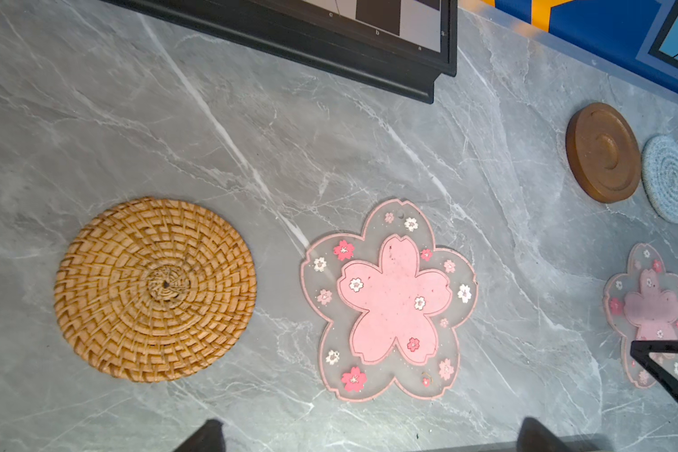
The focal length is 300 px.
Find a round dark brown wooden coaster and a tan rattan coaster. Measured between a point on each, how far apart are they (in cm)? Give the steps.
Round dark brown wooden coaster: pixel (603, 150), depth ≈ 34.9 cm
Tan rattan coaster: pixel (156, 281), depth ≈ 19.1 cm
Gap across the image ≈ 42.4 cm
Depth gap = 34.9 - 19.1 = 15.8 cm
Straight-line distance = sqrt(gap across the image^2 + depth gap^2) = sqrt(42.4^2 + 15.8^2) = 45.2 cm
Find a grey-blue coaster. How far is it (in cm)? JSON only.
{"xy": [668, 175], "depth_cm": 38.7}
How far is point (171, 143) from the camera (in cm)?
20.6
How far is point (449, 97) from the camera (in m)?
0.29
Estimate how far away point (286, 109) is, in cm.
23.5
